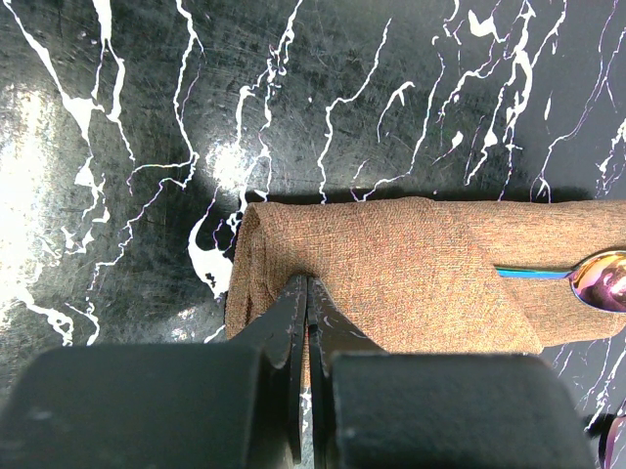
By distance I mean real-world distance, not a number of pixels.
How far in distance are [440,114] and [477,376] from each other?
6.14 inches

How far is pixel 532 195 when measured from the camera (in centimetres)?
20.8

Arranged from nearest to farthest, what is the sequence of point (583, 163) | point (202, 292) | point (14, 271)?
point (14, 271)
point (202, 292)
point (583, 163)

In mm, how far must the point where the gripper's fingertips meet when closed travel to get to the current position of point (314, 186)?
40

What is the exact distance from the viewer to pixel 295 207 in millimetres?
143

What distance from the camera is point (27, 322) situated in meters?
0.126

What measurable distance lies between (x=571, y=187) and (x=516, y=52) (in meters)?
0.091

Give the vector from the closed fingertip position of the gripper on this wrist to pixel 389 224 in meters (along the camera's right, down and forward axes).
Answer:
(0.032, -0.025, 0.001)

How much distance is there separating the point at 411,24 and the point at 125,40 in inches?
4.12

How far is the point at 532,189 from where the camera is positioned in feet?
0.676

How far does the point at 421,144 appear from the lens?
0.551ft

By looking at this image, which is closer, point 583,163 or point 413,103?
point 413,103

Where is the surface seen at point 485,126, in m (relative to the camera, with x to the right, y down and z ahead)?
(0.081, -0.053, 0.180)

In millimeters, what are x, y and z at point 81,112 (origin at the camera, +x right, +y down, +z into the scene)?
(-71, -38, 115)

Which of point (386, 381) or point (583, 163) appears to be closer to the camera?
point (386, 381)

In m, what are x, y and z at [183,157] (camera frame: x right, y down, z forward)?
(-0.045, -0.028, 0.130)

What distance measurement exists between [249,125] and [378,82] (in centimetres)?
5.5

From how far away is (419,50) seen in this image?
154 millimetres

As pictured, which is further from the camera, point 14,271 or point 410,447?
point 14,271

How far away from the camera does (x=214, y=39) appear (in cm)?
12.3

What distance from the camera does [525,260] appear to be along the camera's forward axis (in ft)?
0.620

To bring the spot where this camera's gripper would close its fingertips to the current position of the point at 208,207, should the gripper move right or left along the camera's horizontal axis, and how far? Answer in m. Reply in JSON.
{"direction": "left", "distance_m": 0.037}

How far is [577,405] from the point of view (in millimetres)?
308

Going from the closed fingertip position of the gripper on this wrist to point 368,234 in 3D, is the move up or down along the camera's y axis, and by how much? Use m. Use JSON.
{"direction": "up", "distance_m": 0.021}

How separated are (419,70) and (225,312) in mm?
127

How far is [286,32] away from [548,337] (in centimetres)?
21.1

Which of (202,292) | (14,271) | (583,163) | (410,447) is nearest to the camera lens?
(410,447)
